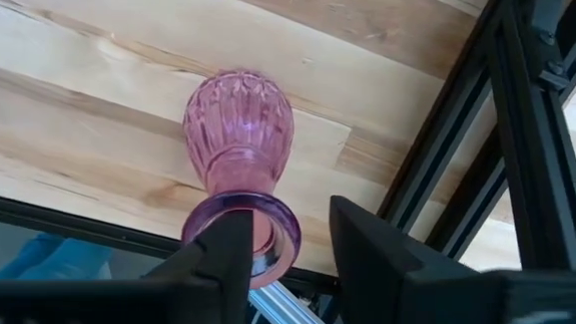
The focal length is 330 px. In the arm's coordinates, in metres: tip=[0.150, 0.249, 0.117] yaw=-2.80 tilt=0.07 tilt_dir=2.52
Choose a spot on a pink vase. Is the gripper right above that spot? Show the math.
Pink vase: at (238, 115)
Where the gripper would land: (294, 210)
Error right in the image ≈ -0.021 m
Error up in the image ≈ 0.013 m
Image right, in the arm's axes = (cos(yaw), sin(yaw)) = (cos(-2.80), sin(-2.80)) = (-0.942, -0.335)
Image up, in the arm's axes = (-sin(yaw), cos(yaw)) = (0.335, -0.942)
Move = error right × image right + error up × image up = -0.021 × (-0.942, -0.335) + 0.013 × (0.335, -0.942) = (0.024, -0.005) m
New position = tip + move = (0.150, 0.249) + (0.024, -0.005) = (0.174, 0.244) m
Distance to move = √(0.024² + (-0.005)²) = 0.025 m
Lined up (within 0.02 m)? 0.025 ≥ 0.02, so no
